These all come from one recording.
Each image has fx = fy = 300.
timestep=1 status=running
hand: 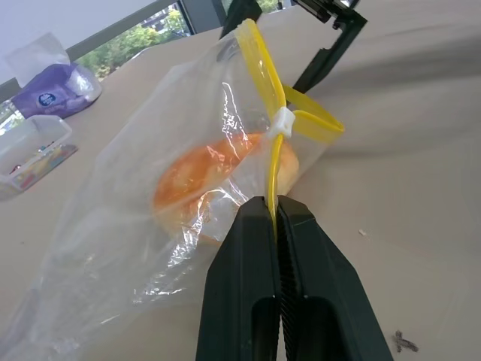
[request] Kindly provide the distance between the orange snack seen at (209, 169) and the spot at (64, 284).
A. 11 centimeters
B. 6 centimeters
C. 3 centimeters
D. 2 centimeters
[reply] A.
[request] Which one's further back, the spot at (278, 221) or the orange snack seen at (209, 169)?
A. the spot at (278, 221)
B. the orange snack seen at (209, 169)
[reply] B.
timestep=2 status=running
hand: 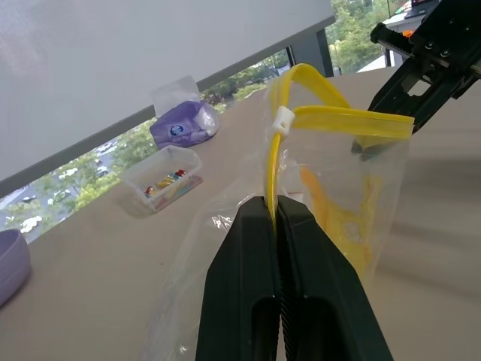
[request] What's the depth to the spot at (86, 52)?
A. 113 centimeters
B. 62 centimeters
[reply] B.
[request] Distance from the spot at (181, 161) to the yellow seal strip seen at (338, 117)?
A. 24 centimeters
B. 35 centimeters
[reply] B.
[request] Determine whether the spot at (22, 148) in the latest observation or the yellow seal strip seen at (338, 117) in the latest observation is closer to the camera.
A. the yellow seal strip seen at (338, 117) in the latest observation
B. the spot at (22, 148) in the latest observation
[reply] A.
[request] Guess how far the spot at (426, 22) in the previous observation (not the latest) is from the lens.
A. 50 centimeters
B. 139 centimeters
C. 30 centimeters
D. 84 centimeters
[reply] C.
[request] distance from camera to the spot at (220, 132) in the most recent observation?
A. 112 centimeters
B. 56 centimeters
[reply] B.
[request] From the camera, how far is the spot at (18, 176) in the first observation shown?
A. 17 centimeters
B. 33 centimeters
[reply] B.
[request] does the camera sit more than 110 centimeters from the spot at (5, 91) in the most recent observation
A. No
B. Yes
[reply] A.
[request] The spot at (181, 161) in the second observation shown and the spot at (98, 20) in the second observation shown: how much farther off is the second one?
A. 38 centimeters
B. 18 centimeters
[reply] B.
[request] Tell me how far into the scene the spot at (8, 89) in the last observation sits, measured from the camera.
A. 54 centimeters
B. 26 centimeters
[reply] A.
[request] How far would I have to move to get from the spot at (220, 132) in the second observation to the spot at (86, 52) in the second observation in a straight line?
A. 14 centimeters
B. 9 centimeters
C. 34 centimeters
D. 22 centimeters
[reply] C.
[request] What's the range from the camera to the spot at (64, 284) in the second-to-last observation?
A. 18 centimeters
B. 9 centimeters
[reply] A.
